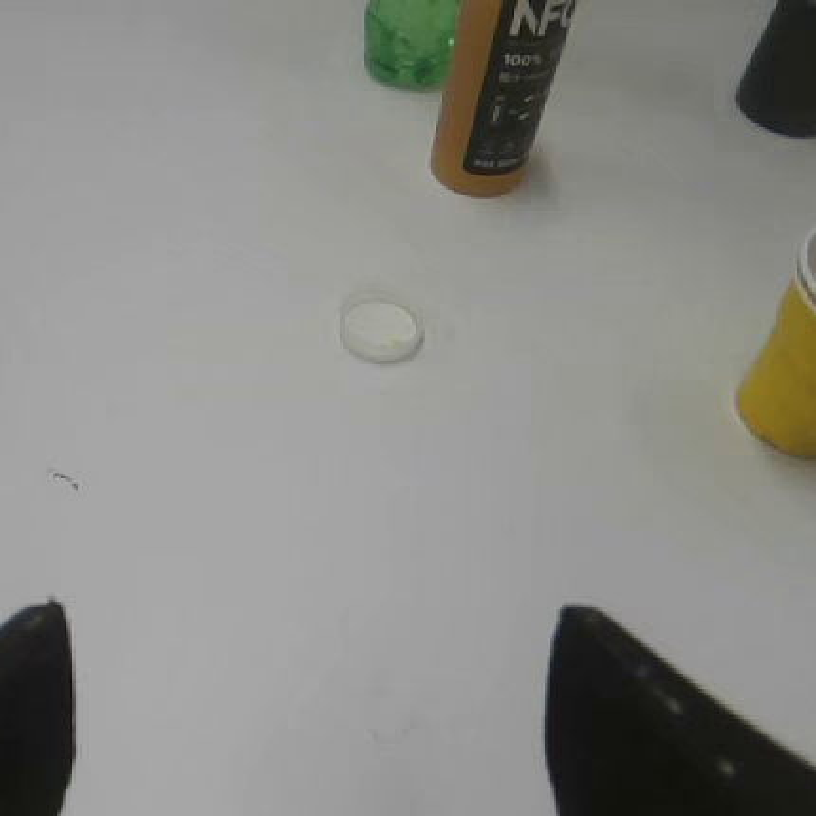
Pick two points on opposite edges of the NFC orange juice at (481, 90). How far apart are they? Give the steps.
Actual span ~ 4.9 cm
Edge pixels: (446, 83), (545, 103)
Span in the image = sqrt((545 - 446)**2 + (103 - 83)**2) = 101 px
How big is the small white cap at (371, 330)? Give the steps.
Actual span ~ 4.0 cm
Edge pixels: (340, 330), (424, 330)
Span in the image = 424 - 340 = 84 px
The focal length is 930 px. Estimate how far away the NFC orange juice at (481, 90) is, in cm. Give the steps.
Depth = focal length * actual span / span in the image = 930 * 4.9 / 101 = 45.1 cm
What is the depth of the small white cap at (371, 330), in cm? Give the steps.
Depth = focal length * actual span / span in the image = 930 * 4.0 / 84 = 44.3 cm
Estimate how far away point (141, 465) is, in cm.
38.6
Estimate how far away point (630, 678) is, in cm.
9.7
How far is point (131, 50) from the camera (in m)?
0.558
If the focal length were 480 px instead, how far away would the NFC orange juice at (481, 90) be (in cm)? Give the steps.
Depth = focal length * actual span / span in the image = 480 * 4.9 / 101 = 23.3 cm
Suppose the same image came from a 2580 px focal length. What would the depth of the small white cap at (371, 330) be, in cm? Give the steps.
Depth = focal length * actual span / span in the image = 2580 * 4.0 / 84 = 122.9 cm
